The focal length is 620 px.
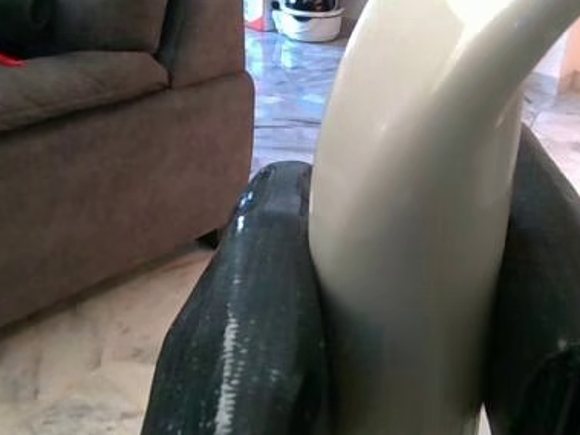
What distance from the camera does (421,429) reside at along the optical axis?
73mm

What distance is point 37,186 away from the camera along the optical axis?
1044 mm

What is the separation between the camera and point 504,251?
0.068 meters

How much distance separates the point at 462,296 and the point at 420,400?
0.048 ft

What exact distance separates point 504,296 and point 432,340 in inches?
0.40

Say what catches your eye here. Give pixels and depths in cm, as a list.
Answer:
- dustpan handle [444, 175]: 5.7 cm

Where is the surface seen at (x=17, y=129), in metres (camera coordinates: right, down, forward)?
(-0.427, -0.140, 0.993)

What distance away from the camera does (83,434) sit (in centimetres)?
105.5

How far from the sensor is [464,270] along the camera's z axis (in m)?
0.062

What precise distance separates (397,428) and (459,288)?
0.83 inches

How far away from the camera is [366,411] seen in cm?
7.3

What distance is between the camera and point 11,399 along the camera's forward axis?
1.121m

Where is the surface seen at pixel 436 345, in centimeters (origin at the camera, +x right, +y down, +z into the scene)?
(1.6, 1.4, 6.6)

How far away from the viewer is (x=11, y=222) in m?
1.042
